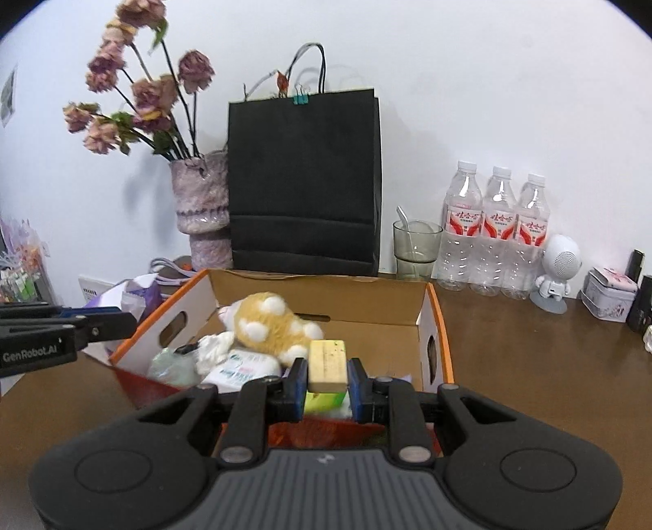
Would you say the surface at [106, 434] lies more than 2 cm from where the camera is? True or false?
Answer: True
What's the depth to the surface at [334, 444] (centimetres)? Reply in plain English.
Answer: Along the camera's viewing axis, the surface at [334, 444] is 22.2 cm out.
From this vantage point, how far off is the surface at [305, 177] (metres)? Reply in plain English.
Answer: The camera is separated from the surface at [305, 177] by 0.439 m.
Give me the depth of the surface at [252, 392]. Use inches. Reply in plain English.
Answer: From where the picture was taken, the surface at [252, 392] is about 3.4 in away.
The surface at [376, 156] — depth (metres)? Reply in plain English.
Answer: Measured from the camera, the surface at [376, 156] is 0.401 m away.
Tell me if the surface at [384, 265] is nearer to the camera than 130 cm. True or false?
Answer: True
